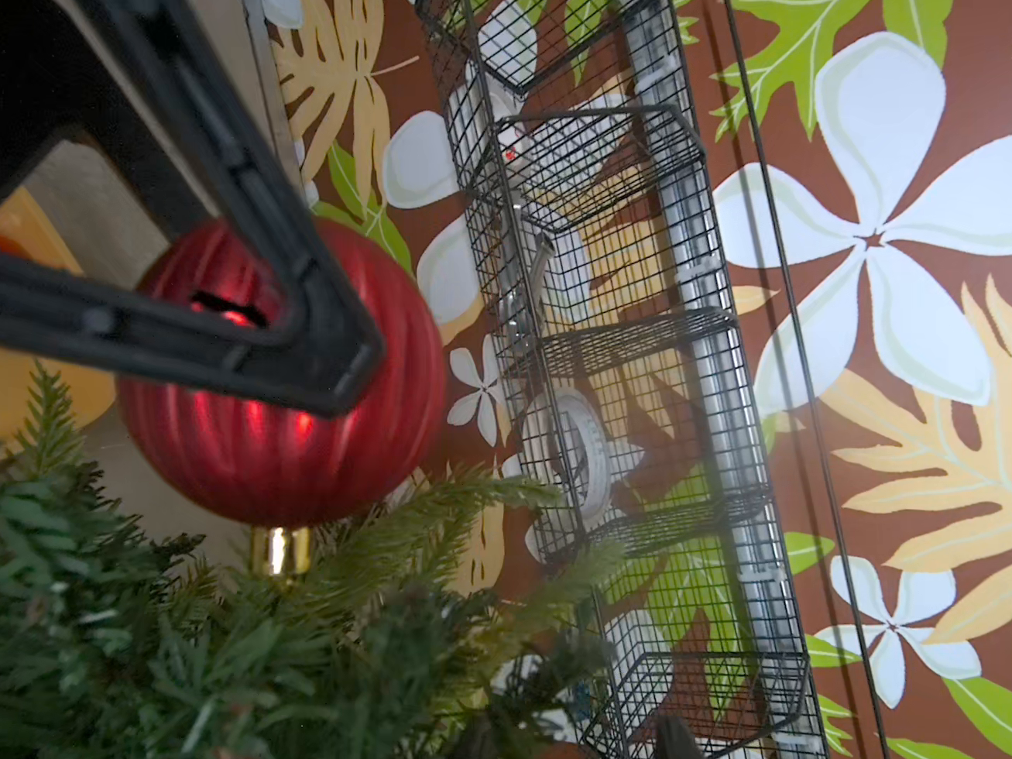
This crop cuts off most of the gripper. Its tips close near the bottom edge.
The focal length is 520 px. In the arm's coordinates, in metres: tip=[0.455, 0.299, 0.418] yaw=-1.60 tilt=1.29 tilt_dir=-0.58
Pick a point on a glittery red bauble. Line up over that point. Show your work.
Glittery red bauble: at (276, 467)
Going straight down, the gripper lands at: (511, 745)
Gap right in the image ≈ -0.050 m
Gap up in the image ≈ 0.039 m
Image right, in the arm's axes = (cos(yaw), sin(yaw)) = (cos(-1.60), sin(-1.60)) = (-0.029, -1.000)
Image up, in the arm's axes = (-sin(yaw), cos(yaw)) = (1.000, -0.029)
Move = gap right × image right + gap up × image up = -0.050 × (-0.029, -1.000) + 0.039 × (1.000, -0.029) = (0.040, 0.049) m
Goal = tip + move = (0.455, 0.299) + (0.040, 0.049) = (0.495, 0.348) m
Length of the move = √(0.040² + 0.049²) = 0.063 m
Lined up to begin with (within 0.02 m)? 0.063 ≥ 0.02, so no
